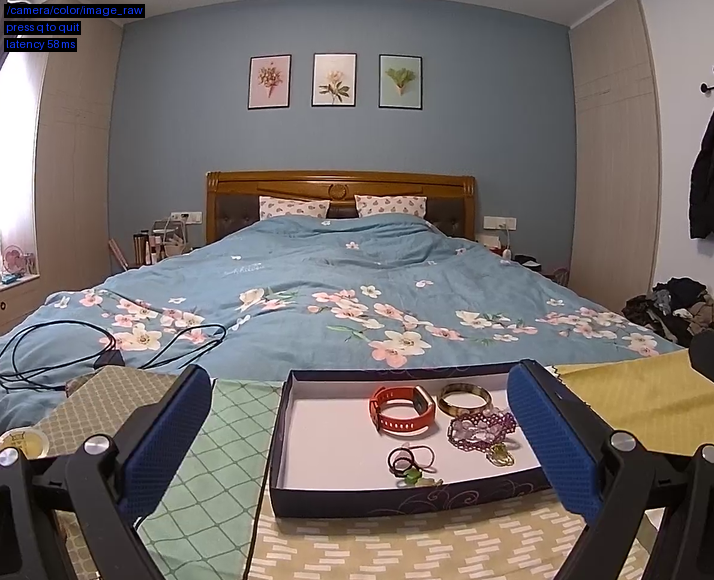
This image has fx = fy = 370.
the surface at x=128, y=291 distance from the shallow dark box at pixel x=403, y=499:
1.1 meters
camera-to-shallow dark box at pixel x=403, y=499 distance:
0.2 meters
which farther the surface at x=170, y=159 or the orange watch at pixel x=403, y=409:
the surface at x=170, y=159
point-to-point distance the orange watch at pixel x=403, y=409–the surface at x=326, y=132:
2.3 meters
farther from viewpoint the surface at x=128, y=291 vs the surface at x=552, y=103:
the surface at x=552, y=103
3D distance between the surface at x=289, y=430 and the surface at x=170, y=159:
2.6 meters
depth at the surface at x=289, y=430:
0.3 meters
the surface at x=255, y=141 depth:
2.3 meters
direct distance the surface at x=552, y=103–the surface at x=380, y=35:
1.4 meters
